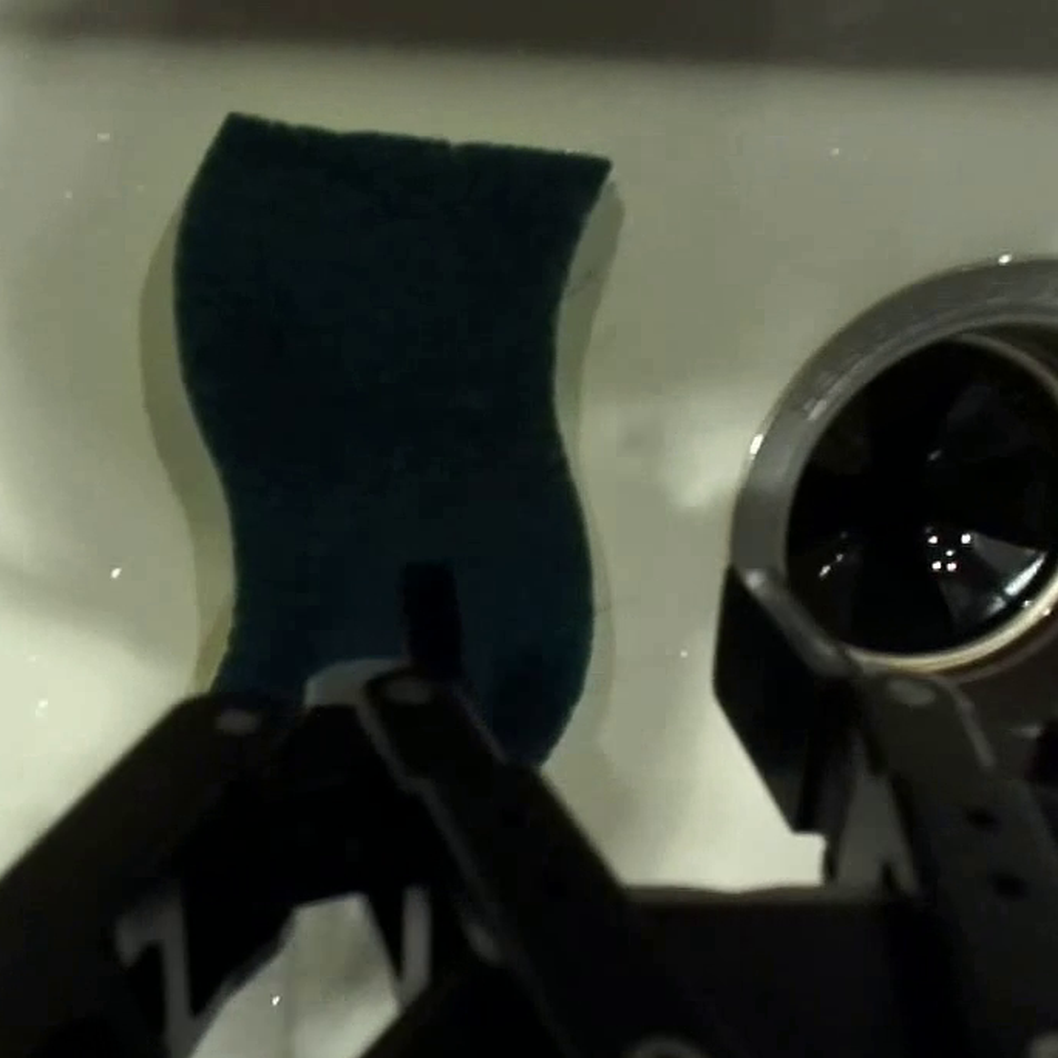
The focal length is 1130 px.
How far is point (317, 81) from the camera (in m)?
0.210
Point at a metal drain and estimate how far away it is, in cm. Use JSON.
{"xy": [1018, 505], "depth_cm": 23.9}
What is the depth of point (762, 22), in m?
0.207
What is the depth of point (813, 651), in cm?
13.8
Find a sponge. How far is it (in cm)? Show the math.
Pixel: (373, 246)
Edges: (201, 432), (561, 445)
Size in the image = sqrt((561 - 201)^2 + (445 - 432)^2) = 360 px
Actual size: about 6.8 cm
Distance from the camera = focal length * actual size / size in the image = 1130 * 6.8 / 360 = 21.3 cm
